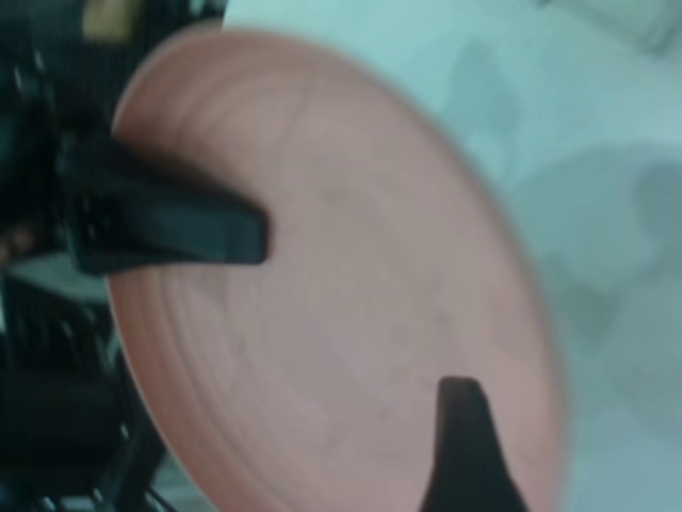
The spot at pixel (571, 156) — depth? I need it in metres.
~0.335 m
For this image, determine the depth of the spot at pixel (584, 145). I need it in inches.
~13.0 in
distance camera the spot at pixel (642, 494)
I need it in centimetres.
~28.4 cm
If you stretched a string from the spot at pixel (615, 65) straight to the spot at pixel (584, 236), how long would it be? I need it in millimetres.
~85 mm
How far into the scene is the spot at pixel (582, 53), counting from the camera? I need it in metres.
~0.337 m
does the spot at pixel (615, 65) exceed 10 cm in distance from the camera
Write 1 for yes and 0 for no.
1
